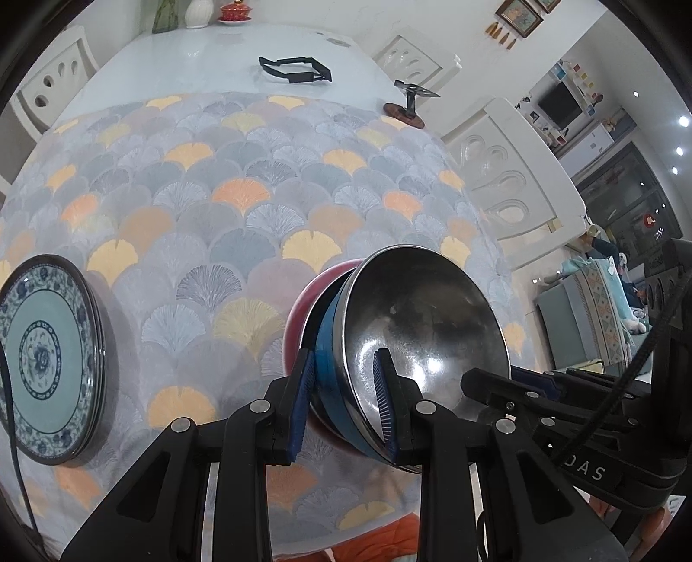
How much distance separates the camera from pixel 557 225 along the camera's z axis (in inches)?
13.74

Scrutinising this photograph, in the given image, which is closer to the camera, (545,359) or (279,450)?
(279,450)

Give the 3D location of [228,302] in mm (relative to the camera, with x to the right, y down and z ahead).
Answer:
(-93, 11, 201)

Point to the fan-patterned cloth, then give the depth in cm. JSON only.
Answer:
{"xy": [216, 194], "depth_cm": 23.1}

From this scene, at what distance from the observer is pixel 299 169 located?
11.09 inches

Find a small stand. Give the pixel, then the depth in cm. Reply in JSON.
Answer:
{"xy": [411, 108], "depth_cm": 42.5}

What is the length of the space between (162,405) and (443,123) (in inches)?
28.36

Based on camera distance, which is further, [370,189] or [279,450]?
[370,189]

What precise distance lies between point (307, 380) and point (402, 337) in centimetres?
8.2

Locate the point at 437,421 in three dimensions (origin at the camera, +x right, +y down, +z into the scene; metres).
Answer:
(0.029, 0.041, 0.071)

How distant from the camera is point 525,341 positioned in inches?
12.36

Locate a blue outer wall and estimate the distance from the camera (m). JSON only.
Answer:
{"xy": [328, 368], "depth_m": 0.108}

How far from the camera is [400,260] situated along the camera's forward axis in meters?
0.149

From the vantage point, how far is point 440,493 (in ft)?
0.146

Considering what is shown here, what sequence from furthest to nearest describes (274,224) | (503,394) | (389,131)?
(389,131), (274,224), (503,394)

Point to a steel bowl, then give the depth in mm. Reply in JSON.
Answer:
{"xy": [426, 328], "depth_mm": 170}

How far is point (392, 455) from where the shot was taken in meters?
0.068

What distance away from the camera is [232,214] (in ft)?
0.755

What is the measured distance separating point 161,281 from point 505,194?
55.6 cm

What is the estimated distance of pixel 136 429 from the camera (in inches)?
5.27

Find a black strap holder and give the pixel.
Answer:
(296,71)

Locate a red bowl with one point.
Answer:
(302, 311)
